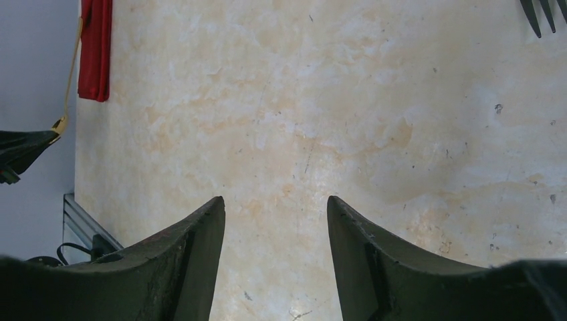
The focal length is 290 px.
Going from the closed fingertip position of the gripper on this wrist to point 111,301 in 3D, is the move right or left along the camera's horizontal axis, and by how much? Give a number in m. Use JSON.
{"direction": "left", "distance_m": 0.026}

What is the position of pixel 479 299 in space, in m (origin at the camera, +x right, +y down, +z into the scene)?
(0.028, 0.020, 0.041)

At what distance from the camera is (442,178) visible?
0.620 feet

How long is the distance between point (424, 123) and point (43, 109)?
747 millimetres

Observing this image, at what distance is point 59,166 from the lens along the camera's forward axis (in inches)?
26.21

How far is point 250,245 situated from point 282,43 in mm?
203

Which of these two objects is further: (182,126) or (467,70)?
(182,126)

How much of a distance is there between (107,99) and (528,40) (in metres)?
0.572

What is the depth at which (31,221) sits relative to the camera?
2.142 ft

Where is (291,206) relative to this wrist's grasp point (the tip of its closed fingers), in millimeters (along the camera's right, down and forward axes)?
(11, 20, 119)

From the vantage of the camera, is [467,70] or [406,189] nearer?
[467,70]

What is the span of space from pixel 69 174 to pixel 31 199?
87mm

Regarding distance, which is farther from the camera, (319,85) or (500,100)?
(319,85)

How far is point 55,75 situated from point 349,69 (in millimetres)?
676

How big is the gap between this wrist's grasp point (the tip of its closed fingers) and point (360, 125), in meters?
0.108

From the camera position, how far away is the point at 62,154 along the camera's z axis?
662 millimetres

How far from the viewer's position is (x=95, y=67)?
0.489m

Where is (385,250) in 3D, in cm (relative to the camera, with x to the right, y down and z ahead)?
(2.8, 2.5, 8.0)

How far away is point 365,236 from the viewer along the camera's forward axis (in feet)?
0.302

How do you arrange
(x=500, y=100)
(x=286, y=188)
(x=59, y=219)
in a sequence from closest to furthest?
(x=500, y=100)
(x=286, y=188)
(x=59, y=219)

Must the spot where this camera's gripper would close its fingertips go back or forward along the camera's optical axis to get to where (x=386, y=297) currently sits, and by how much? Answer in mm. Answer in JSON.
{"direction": "back", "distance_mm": 82}

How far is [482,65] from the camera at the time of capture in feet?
0.564

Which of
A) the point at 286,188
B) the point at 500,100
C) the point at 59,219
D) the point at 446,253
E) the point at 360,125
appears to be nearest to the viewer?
the point at 500,100

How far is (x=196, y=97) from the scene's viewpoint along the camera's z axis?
0.348 m

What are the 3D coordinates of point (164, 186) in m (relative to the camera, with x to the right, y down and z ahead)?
(-0.169, 0.035, 0.407)

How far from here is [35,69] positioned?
0.586 meters

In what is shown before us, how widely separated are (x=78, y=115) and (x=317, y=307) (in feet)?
2.061
